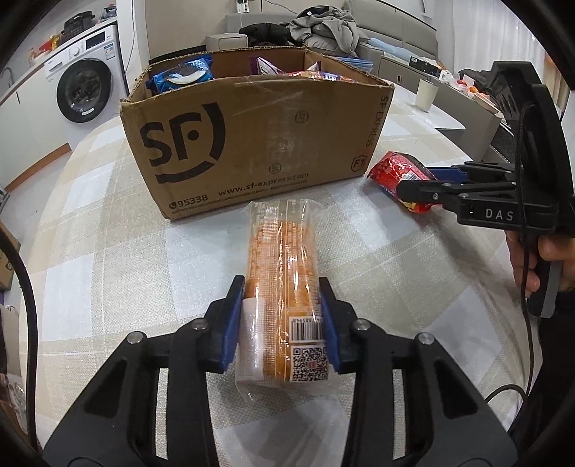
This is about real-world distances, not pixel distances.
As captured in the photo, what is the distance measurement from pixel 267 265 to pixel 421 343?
0.091 m

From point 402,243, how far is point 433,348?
159 millimetres

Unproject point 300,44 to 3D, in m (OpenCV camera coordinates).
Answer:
(0.235, -2.057, 1.862)

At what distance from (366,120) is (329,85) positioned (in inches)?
2.46

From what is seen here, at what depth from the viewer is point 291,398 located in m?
0.120

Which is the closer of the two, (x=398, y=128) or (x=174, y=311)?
(x=174, y=311)

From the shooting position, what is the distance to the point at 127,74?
1.262 meters

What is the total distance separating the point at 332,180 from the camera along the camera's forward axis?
24.8cm

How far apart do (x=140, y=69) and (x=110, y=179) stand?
1.973 metres

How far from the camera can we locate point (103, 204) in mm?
227

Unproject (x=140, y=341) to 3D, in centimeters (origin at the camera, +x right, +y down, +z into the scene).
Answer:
(-5.3, 4.4, 6.5)

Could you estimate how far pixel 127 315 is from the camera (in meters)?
0.147

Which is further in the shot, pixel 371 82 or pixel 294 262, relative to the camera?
pixel 371 82

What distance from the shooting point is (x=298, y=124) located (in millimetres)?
177

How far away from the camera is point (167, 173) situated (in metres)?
0.164

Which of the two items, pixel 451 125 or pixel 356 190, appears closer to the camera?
pixel 356 190

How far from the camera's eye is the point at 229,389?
0.402ft

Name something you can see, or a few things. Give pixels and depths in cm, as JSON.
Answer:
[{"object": "cardboard SF box", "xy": [258, 143], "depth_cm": 18.0}, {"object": "white cup", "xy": [426, 95], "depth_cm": 80.1}]
